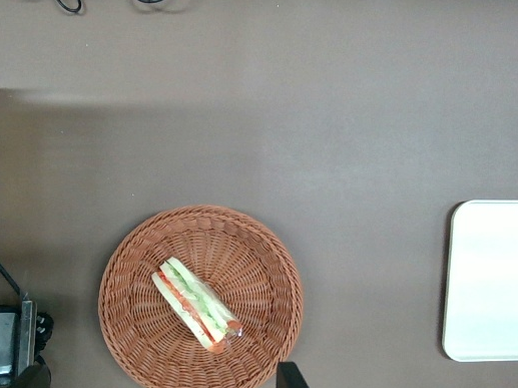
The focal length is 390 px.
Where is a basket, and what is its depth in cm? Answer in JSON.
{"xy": [134, 332], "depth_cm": 59.2}
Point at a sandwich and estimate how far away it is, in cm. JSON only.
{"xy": [194, 304], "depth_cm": 51.5}
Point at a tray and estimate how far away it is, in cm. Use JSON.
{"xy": [490, 282], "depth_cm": 62.7}
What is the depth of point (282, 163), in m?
0.595
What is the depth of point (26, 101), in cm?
56.8
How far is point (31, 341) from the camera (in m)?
0.538
